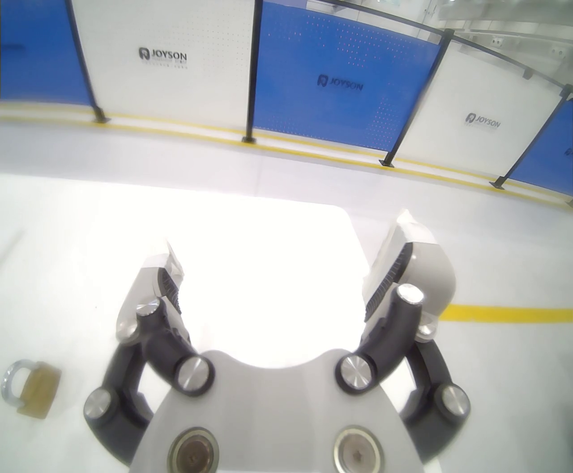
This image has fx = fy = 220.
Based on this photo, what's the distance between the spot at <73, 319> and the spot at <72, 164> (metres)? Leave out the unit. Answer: 1.95
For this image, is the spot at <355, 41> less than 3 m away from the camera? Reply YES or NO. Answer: YES.
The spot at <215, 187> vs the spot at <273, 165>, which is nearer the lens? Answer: spot at <215, 187>
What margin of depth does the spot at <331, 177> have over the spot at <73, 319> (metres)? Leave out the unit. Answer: 1.71
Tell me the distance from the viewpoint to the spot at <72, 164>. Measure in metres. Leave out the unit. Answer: 1.54
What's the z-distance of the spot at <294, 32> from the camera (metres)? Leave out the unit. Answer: 1.62
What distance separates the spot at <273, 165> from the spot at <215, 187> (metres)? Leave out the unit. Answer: 0.59
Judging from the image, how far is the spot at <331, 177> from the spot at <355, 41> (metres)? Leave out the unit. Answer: 1.11
